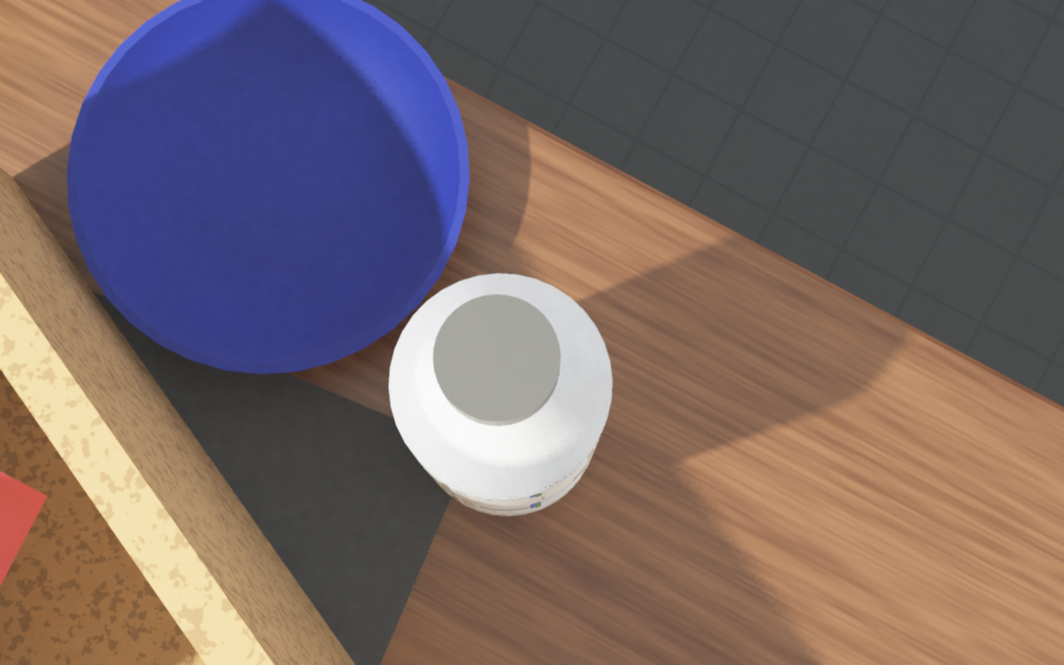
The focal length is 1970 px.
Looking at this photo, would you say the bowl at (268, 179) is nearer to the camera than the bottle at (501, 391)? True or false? false
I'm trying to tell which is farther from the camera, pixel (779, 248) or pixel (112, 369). pixel (779, 248)
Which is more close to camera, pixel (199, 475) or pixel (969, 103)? pixel (199, 475)
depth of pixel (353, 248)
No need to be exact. 65 centimeters
